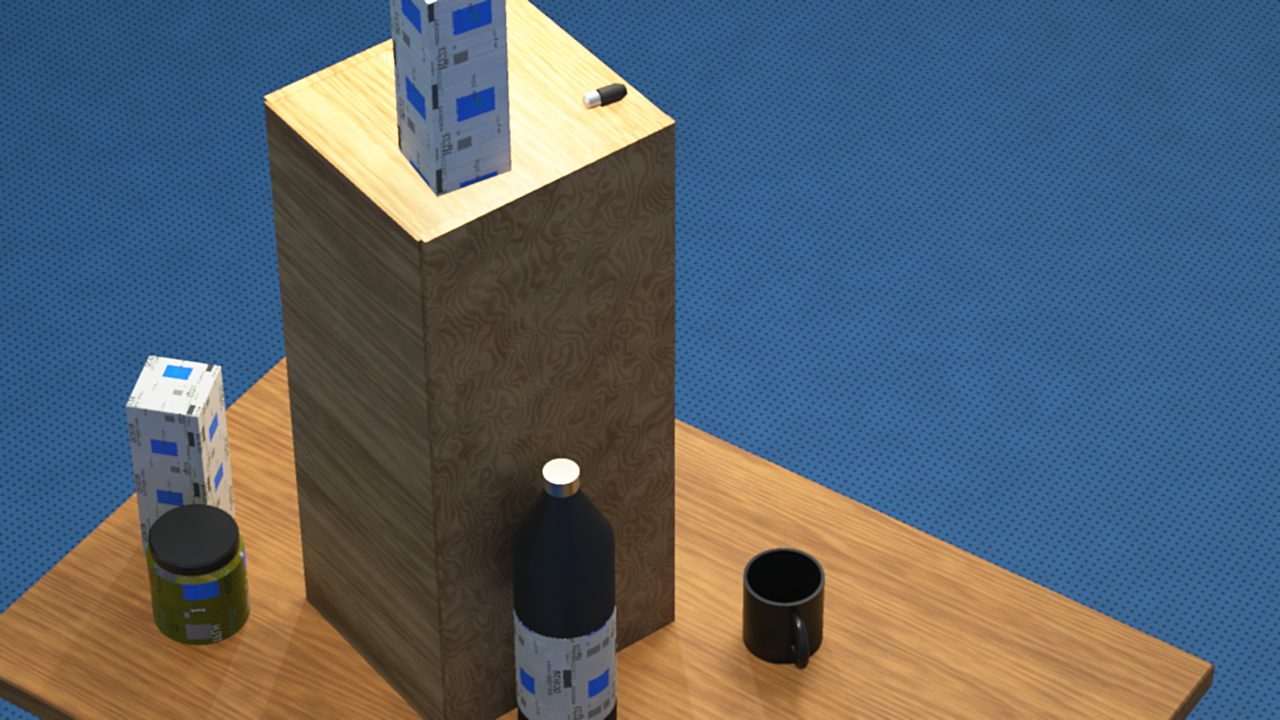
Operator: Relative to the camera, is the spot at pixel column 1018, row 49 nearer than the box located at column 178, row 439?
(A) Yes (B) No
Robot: B
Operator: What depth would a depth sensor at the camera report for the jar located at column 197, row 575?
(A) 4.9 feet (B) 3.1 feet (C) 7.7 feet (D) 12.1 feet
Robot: D
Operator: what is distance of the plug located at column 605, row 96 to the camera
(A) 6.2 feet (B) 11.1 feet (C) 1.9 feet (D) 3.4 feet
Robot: B
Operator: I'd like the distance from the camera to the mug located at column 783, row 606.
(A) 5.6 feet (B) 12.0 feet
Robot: B
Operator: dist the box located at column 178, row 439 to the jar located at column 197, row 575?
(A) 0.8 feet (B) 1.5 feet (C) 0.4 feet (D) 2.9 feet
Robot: C
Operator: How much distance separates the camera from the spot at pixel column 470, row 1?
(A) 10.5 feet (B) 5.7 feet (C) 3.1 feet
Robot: A
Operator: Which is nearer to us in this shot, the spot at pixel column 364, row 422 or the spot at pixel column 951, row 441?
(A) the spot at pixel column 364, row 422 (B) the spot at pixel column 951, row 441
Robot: A
